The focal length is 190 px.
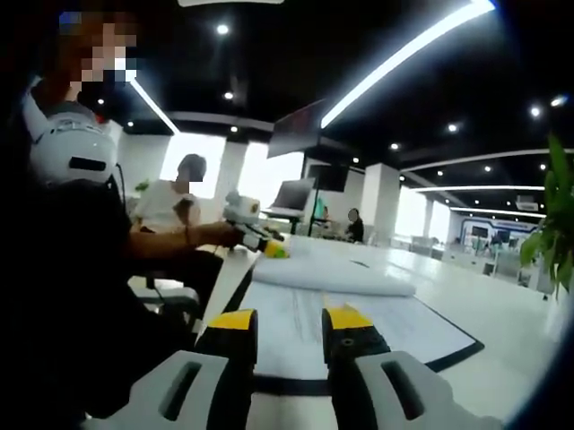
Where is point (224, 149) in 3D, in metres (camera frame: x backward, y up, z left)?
(-4.485, 1.908, 1.674)

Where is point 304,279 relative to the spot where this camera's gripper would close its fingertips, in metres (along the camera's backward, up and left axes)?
(-0.176, -0.037, -0.013)

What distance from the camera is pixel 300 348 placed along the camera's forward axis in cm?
14.7

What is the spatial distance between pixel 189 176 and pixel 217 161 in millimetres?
3726

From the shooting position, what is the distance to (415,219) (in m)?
4.740

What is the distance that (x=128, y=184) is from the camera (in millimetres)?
3779

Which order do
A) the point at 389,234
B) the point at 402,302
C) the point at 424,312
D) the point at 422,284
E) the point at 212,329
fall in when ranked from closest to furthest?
the point at 212,329
the point at 424,312
the point at 402,302
the point at 422,284
the point at 389,234

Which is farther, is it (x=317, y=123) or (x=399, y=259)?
(x=317, y=123)

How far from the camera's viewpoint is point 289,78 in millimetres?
2297

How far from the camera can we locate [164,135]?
4.004m

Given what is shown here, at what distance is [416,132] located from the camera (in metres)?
2.742

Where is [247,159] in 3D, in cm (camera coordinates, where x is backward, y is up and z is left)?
(-462.9, 161.4, 108.3)

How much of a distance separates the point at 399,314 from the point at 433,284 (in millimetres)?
283

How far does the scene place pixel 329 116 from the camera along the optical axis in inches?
105.30

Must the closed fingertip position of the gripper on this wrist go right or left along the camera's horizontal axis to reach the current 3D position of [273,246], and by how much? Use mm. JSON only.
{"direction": "left", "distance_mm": 45}

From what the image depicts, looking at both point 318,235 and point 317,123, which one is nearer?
point 317,123

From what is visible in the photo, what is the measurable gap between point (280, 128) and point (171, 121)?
3885 millimetres

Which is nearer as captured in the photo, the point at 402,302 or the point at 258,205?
the point at 402,302

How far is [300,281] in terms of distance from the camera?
30.1cm

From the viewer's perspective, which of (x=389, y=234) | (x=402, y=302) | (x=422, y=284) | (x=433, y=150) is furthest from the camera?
(x=389, y=234)

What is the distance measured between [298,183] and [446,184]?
5619mm

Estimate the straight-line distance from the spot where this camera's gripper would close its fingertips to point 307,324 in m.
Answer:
0.085

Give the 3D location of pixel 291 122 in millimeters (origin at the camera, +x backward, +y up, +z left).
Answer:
(-1270, 742, -12)

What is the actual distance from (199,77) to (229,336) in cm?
369.0

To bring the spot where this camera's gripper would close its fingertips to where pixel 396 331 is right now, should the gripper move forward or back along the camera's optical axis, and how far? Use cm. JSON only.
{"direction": "forward", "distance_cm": 5.2}

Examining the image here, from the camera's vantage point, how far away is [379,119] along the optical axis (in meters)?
2.839

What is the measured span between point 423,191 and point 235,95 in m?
5.654
